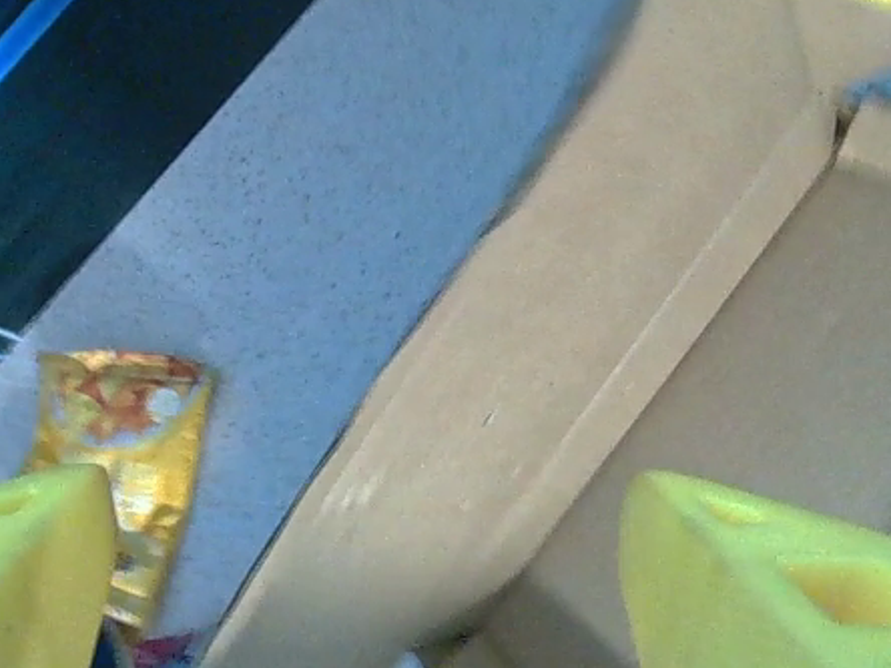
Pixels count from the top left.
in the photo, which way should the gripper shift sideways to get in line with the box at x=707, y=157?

Right.

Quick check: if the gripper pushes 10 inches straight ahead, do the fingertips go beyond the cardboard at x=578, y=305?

Yes.

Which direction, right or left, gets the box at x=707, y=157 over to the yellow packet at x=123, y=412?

Left.

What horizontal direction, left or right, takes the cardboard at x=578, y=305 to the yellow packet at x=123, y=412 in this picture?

Left.

